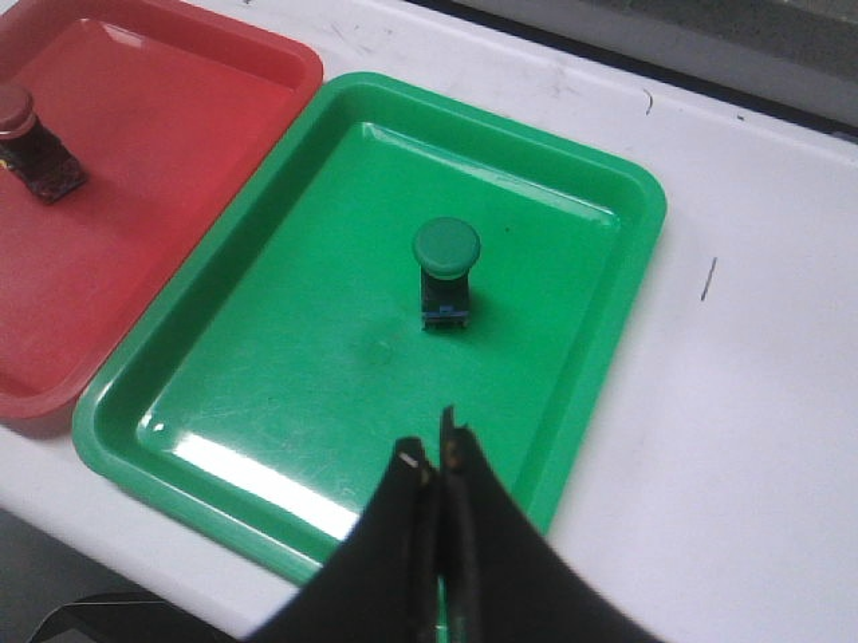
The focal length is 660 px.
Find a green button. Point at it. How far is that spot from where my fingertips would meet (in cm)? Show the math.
Where the fingertips would meet: pixel (442, 486), depth ≈ 11.7 cm
Green button: pixel (445, 241), depth ≈ 36.6 cm
Forward = object depth − fingertip depth = 36.6 − 11.7 = 24.9 cm
Right of the fingertips ≈ 0.9 cm
Down from the fingertips ≈ -6.8 cm
Straight-line distance = √(forward² + right² + down²) = √(24.9² + 0.9² + (-6.8)²) = 25.8 cm
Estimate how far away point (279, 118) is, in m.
0.469
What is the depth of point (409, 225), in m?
0.463
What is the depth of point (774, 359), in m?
0.419
